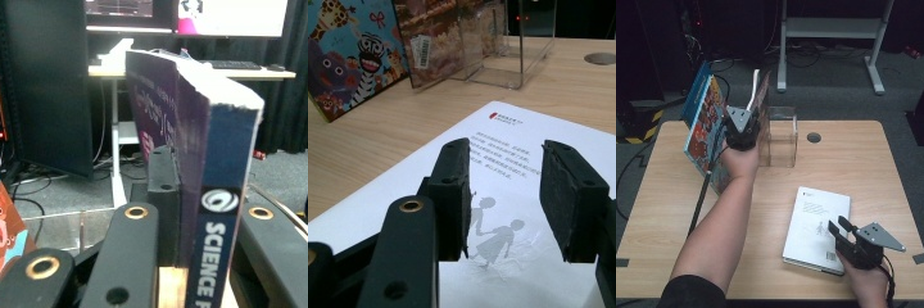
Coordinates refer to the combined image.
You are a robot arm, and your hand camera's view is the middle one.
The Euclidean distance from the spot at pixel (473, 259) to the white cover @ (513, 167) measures 7 cm.
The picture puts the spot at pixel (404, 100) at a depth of 37 cm.
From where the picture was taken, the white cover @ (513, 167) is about 18 cm away.
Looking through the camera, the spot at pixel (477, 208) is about 16 cm away.
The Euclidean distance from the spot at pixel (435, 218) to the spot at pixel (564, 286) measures 8 cm.
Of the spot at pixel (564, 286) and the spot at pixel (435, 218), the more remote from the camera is the spot at pixel (564, 286).
